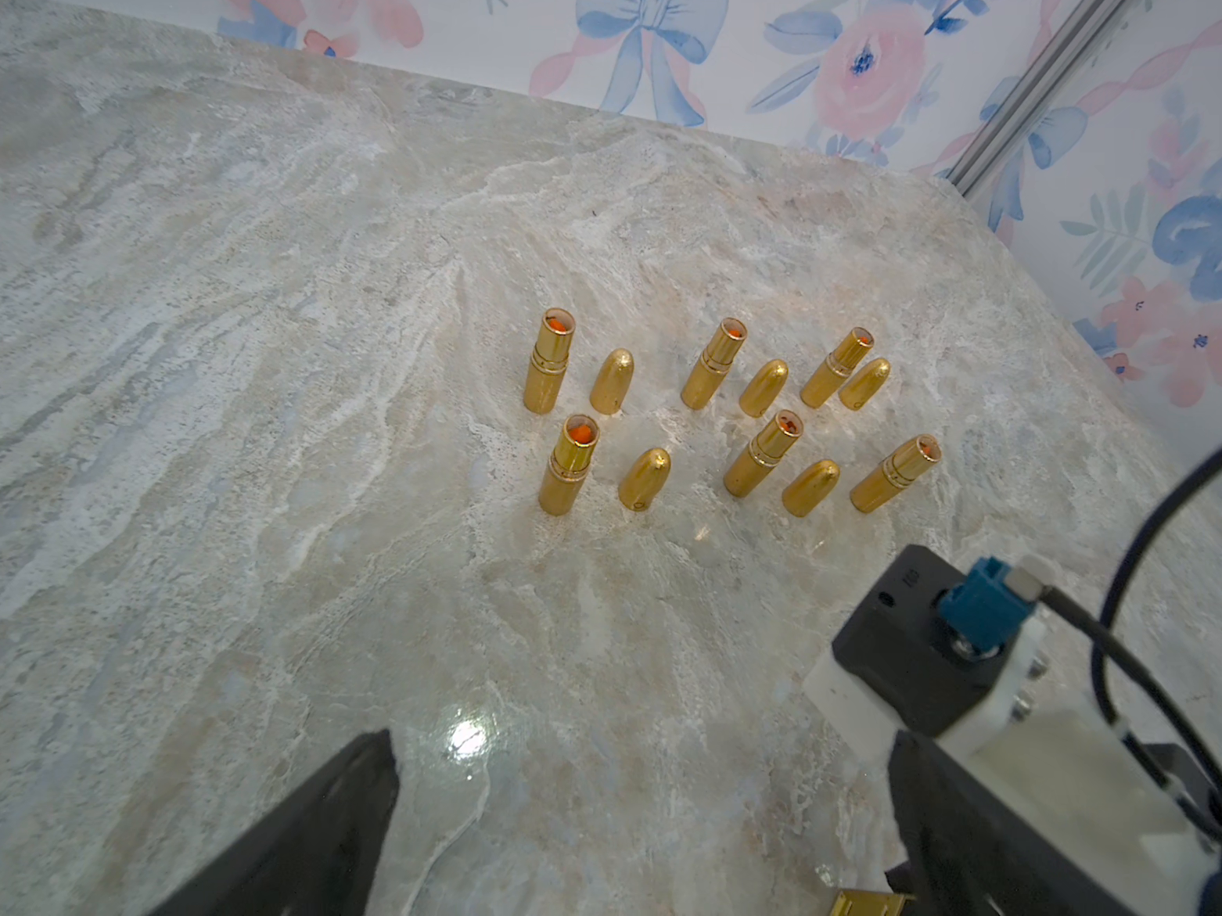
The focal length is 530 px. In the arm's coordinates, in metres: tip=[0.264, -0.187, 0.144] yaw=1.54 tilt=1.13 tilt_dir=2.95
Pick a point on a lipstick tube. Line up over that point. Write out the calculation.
Lipstick tube: pixel (781, 432)
Going straight down, the gripper lands at: (530, 811)
Gap right in the picture ~ 0.099 m
Gap up in the picture ~ 0.151 m
Picture right, in the arm's axes = (cos(yaw), sin(yaw)) = (cos(1.54), sin(1.54)) = (0.031, 1.000)
Picture up, in the arm's axes = (-sin(yaw), cos(yaw)) = (-1.000, 0.031)
Move = gap right * picture right + gap up * picture up = 0.099 * (0.031, 1.000) + 0.151 * (-1.000, 0.031) = (-0.148, 0.104) m
Target = tip + move = (0.264, -0.187) + (-0.148, 0.104) = (0.116, -0.083) m
Length of the move = sqrt((-0.148)**2 + 0.104**2) = 0.181 m
Lined up before the move (within 0.02 m)? 0.181 >= 0.02, so no
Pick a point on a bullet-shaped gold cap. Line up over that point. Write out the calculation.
Bullet-shaped gold cap: pixel (646, 477)
Going straight down, the gripper lands at: (530, 811)
Gap right in the picture ~ 0.037 m
Gap up in the picture ~ 0.131 m
Picture right, in the arm's axes = (cos(yaw), sin(yaw)) = (cos(1.54), sin(1.54)) = (0.031, 1.000)
Picture up, in the arm's axes = (-sin(yaw), cos(yaw)) = (-1.000, 0.031)
Move = gap right * picture right + gap up * picture up = 0.037 * (0.031, 1.000) + 0.131 * (-1.000, 0.031) = (-0.130, 0.041) m
Target = tip + move = (0.264, -0.187) + (-0.130, 0.041) = (0.134, -0.146) m
Length of the move = sqrt((-0.130)**2 + 0.041**2) = 0.136 m
Lined up before the move (within 0.02 m)? 0.136 >= 0.02, so no
